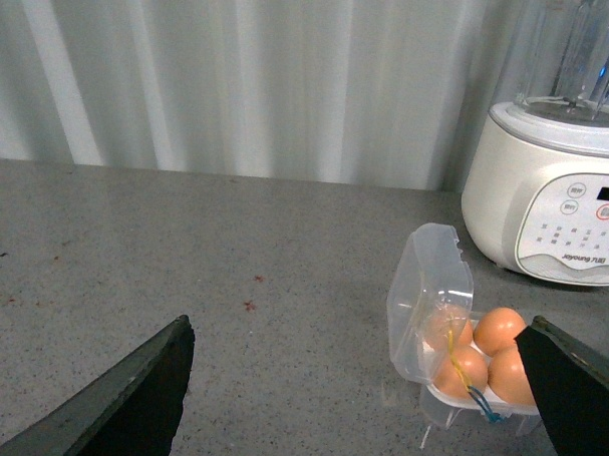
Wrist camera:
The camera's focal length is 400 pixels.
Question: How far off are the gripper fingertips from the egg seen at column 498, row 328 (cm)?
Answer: Around 27.5 cm

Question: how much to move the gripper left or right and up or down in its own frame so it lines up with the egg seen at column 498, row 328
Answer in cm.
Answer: 14.1 cm to the right and 15.7 cm down

